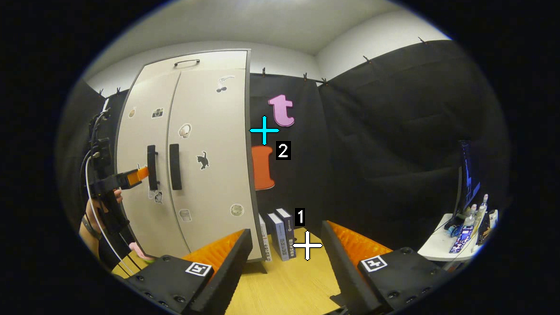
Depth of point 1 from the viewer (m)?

Approximately 0.77 m.

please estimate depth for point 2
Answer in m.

Approximately 1.06 m.

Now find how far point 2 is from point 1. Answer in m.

Approximately 0.91 m.

